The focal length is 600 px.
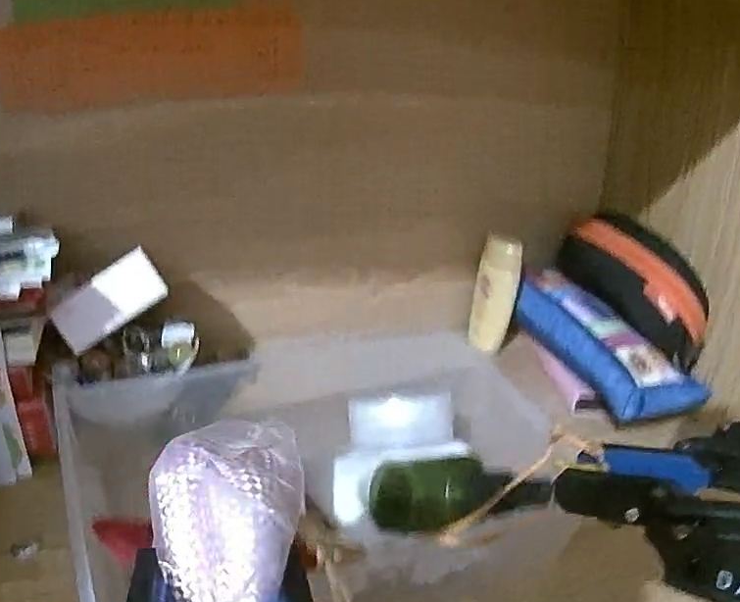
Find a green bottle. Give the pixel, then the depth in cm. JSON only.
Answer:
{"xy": [421, 489], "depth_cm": 27.8}

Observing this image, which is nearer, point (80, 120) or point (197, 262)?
point (80, 120)

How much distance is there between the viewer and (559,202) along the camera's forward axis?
22.16 inches

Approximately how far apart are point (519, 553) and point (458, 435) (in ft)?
0.404

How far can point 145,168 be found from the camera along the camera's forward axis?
0.391 metres

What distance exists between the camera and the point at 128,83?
36.2cm

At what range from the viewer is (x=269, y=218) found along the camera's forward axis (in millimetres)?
448

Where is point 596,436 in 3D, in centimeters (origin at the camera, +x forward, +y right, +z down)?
(44.6, 18.3, 9.7)

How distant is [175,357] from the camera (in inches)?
14.50

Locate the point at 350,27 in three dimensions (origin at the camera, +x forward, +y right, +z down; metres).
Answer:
(0.413, -0.004, -0.201)

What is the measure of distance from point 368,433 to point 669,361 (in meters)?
0.285

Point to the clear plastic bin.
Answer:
(504, 388)

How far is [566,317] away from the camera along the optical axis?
482 millimetres

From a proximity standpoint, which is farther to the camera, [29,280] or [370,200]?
[370,200]

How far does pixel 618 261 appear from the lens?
18.96 inches

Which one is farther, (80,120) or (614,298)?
(614,298)

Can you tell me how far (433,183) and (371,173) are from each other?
0.192 ft

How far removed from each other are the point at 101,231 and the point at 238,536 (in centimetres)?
34.6

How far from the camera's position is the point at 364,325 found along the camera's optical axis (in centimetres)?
52.7
